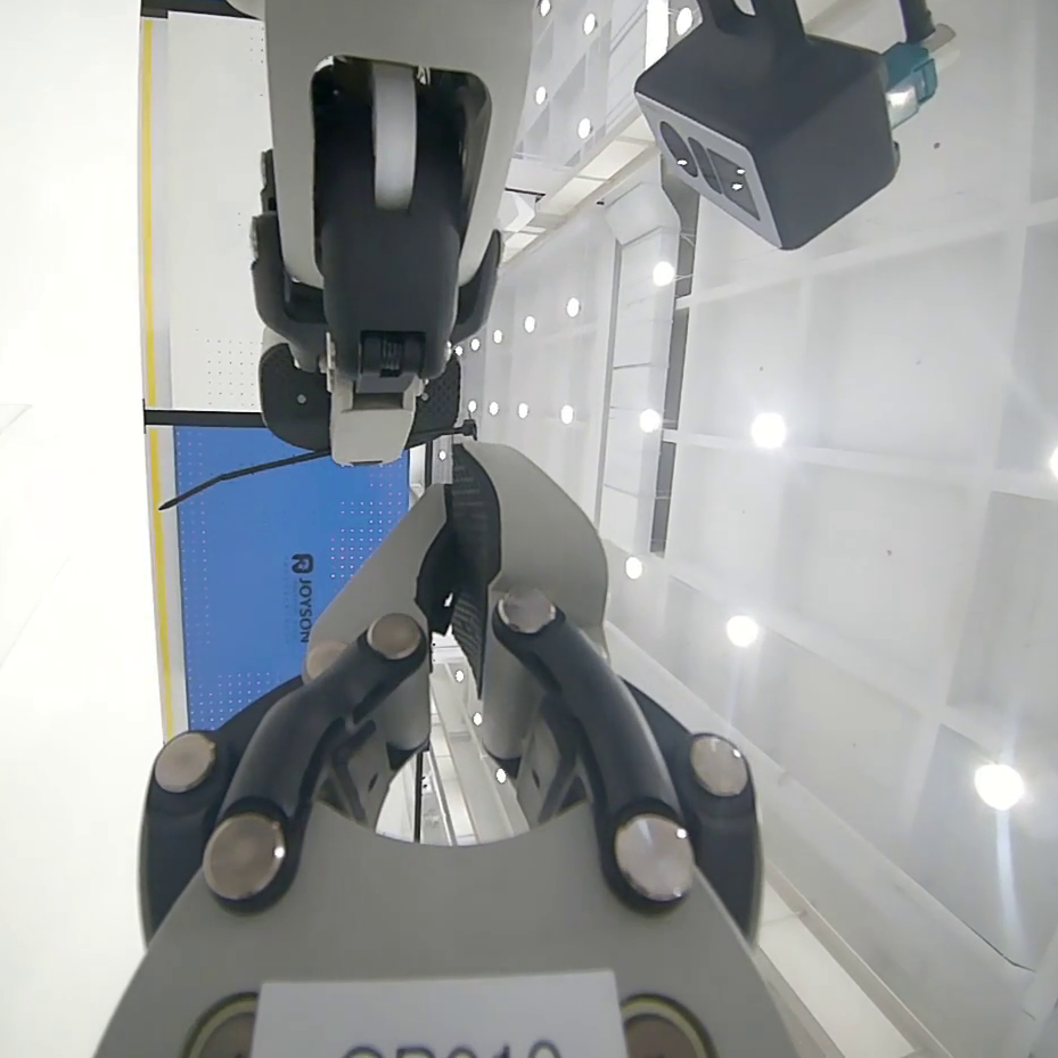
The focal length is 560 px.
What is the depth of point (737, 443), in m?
4.24
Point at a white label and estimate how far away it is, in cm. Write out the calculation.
Location: (529, 1014)
Edge pixels: (257, 1014), (620, 1014)
Size in pixels = 620 - 257 = 363 px
True size ~ 3.2 cm
Distance from the camera = focal length * true size / size in pixels = 560 * 3.2 / 363 = 4.9 cm
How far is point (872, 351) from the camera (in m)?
3.35
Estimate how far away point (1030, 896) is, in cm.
246.7
